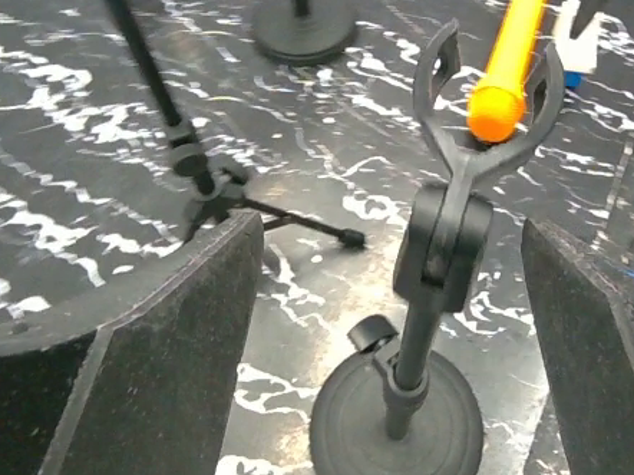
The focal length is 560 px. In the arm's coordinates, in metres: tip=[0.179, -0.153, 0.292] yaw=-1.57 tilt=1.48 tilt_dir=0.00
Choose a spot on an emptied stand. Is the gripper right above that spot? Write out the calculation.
Emptied stand: pixel (406, 442)
Where the gripper would land: (381, 367)
Gap right in the picture ≈ 0.019 m
Gap up in the picture ≈ -0.012 m
Picture right, in the arm's axes = (cos(yaw), sin(yaw)) = (cos(-1.57), sin(-1.57)) = (0.001, -1.000)
Picture up, in the arm's axes = (-sin(yaw), cos(yaw)) = (1.000, 0.001)
Move = gap right * picture right + gap up * picture up = 0.019 * (0.001, -1.000) + (-0.012) * (1.000, 0.001) = (-0.012, -0.019) m
Goal = tip + move = (0.179, -0.153) + (-0.012, -0.019) = (0.167, -0.172) m
Length of the move = sqrt((-0.012)^2 + (-0.019)^2) = 0.022 m
Lined up (within 0.02 m)? 0.022 >= 0.02, so no
